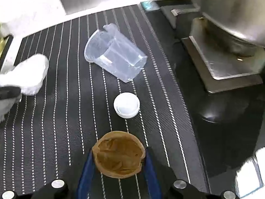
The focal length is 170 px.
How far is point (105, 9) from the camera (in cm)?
34.9
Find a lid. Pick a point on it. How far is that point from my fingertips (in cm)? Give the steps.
Where the fingertips would meet: pixel (118, 157), depth: about 12.9 cm
Lid: pixel (126, 105), depth: about 21.5 cm
Ahead = object depth - fingertip depth = 21.5 - 12.9 = 8.6 cm
Right of the fingertips: about 1.1 cm
Down from the fingertips: about -4.3 cm
Total distance = sqrt(ahead^2 + right^2 + down^2) = sqrt(8.6^2 + 1.1^2 + (-4.3)^2) = 9.7 cm
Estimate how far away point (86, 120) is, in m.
0.229
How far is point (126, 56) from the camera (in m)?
0.207
